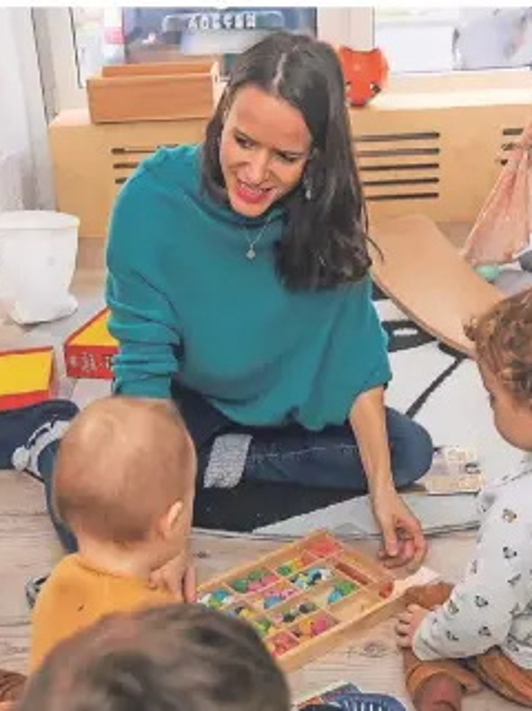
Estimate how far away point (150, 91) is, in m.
2.641
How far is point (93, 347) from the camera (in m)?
2.031
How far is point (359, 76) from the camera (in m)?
2.701
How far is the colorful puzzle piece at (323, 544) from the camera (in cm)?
145.3
